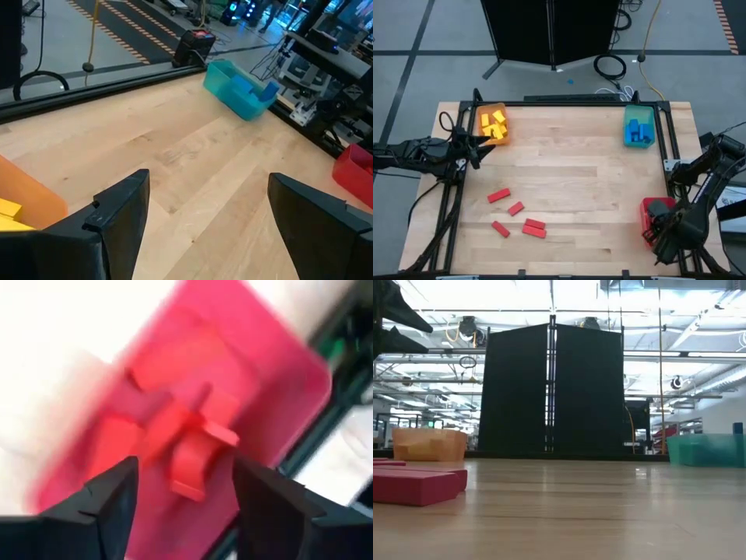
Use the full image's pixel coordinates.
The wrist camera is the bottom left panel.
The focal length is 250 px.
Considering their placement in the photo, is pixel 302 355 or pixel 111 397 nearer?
pixel 302 355

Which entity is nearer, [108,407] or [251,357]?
[108,407]

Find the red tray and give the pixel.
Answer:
(278, 365)

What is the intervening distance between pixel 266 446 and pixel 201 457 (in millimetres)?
49

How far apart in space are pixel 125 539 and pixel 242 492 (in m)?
0.05

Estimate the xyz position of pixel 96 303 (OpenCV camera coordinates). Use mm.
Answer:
(-67, -87, 180)

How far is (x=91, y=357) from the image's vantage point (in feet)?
0.62

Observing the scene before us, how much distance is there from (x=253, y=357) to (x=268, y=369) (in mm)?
18

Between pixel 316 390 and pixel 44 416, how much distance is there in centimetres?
20.3

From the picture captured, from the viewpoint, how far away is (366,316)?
8.16 inches

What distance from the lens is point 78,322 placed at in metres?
0.18

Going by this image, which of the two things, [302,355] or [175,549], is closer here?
[302,355]

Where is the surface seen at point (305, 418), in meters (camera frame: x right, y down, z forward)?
(0.081, -0.001, 0.180)

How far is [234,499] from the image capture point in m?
0.19

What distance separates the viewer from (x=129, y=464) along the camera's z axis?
9.1 cm

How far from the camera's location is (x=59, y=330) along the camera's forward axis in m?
0.18

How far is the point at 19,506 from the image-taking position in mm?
202

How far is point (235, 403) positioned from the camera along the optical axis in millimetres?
228
